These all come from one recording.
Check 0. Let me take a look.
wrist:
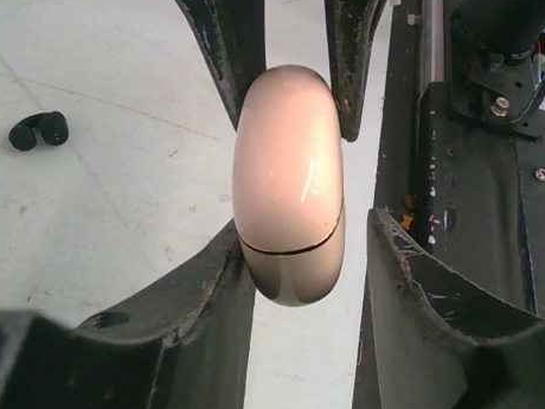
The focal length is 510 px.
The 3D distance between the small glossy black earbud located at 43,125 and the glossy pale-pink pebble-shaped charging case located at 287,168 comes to 201 mm.
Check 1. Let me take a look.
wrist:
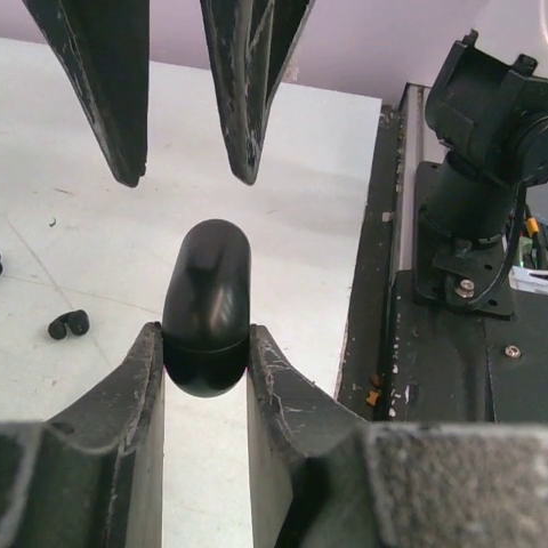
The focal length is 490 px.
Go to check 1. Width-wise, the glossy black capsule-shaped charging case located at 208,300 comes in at 24 mm.
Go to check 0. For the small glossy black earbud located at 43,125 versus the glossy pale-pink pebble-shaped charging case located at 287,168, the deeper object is the small glossy black earbud.
